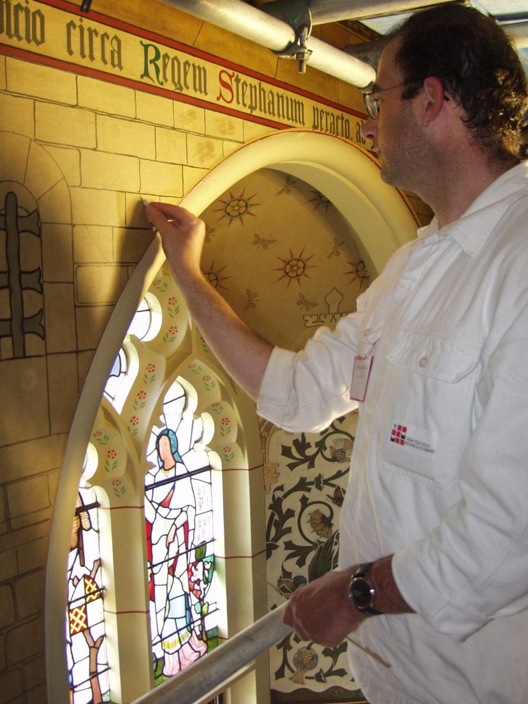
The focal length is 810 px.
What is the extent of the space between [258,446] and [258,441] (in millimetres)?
24

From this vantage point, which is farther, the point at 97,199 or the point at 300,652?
the point at 300,652

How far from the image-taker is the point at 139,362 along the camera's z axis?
3.38 meters

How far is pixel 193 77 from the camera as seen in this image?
6.97 feet

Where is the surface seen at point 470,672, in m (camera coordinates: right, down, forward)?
(0.33, 0.51, 1.30)

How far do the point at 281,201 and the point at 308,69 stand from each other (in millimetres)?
956

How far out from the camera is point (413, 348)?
4.37 ft

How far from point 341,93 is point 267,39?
2.91 feet

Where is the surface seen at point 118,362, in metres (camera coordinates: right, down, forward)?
(-0.61, 0.04, 3.37)

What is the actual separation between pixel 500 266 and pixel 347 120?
1980 mm

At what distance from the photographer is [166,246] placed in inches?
76.4

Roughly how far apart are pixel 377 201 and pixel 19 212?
205cm

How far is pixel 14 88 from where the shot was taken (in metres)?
1.60

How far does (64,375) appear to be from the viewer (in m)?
1.77

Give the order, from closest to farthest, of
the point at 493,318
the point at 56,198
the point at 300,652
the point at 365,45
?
the point at 493,318 < the point at 56,198 < the point at 365,45 < the point at 300,652

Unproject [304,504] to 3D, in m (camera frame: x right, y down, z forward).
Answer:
(0.21, 0.80, 4.26)

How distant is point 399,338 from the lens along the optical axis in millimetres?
1380

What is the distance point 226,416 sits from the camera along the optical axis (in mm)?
3935

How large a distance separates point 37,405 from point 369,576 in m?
0.82

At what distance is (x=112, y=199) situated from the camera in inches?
73.3

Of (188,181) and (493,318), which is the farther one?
(188,181)

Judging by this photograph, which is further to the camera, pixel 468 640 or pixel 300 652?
pixel 300 652

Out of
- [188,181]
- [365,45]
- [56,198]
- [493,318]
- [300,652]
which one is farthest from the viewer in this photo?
[300,652]
